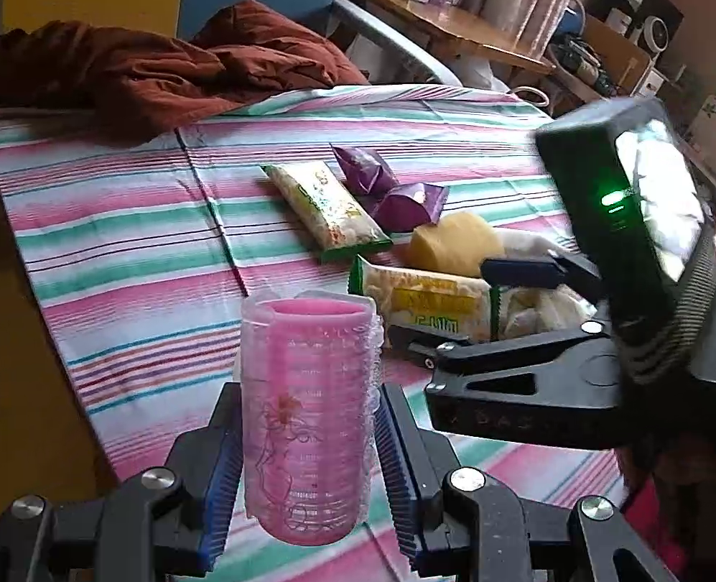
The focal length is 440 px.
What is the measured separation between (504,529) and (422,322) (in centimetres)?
20.6

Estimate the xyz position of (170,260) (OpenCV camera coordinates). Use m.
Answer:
(-0.118, -0.019, 0.262)

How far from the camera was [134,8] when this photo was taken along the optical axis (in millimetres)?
667

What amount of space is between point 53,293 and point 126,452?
0.11 m

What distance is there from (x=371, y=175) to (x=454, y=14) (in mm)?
1165

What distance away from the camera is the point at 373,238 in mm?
324

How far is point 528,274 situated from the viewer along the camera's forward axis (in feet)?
0.78

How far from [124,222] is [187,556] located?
0.848 feet

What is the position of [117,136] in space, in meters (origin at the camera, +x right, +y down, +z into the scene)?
(-0.203, -0.133, 0.321)

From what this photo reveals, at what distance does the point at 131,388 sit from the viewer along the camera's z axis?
0.20 metres

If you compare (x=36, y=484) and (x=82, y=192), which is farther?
(x=82, y=192)

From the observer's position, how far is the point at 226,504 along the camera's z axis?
0.277 feet

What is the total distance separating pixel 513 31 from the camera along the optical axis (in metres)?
1.37

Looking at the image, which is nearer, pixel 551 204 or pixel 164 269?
pixel 164 269

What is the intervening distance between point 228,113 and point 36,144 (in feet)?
0.61

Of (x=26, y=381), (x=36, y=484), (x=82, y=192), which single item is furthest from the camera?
(x=82, y=192)

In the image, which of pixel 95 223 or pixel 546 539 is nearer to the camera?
pixel 546 539

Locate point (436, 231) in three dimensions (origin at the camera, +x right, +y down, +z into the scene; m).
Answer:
(0.060, -0.045, 0.327)

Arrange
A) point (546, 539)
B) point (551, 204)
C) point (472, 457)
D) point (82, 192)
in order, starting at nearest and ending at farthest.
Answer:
point (546, 539) < point (472, 457) < point (82, 192) < point (551, 204)

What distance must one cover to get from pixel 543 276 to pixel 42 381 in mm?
277

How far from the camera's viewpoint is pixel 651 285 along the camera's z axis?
110 mm

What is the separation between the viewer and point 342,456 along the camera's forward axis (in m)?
0.10

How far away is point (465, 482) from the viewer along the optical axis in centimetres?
8.2
